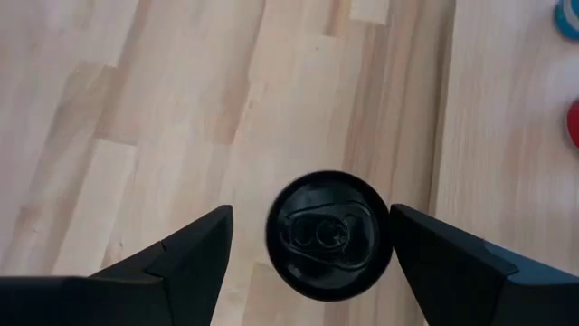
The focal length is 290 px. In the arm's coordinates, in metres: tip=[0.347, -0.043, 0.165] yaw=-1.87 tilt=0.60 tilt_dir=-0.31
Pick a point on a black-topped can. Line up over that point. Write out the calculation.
Black-topped can: pixel (329, 233)
Where the gripper would land: (312, 215)
Offset right in the image ≈ 0.006 m
Offset up in the image ≈ -0.006 m
Image right, in the arm's axes = (cos(yaw), sin(yaw)) = (cos(-1.87), sin(-1.87)) = (-0.295, -0.956)
Image up, in the arm's axes = (-sin(yaw), cos(yaw)) = (0.956, -0.295)
Move = offset right × image right + offset up × image up = 0.006 × (-0.295, -0.956) + (-0.006) × (0.956, -0.295) = (-0.008, -0.004) m
Goal = tip + move = (0.347, -0.043) + (-0.008, -0.004) = (0.339, -0.047) m
Distance to move = √((-0.008)² + (-0.004)²) = 0.009 m
Lined up before the move (within 0.02 m)? 0.009 < 0.02, so yes
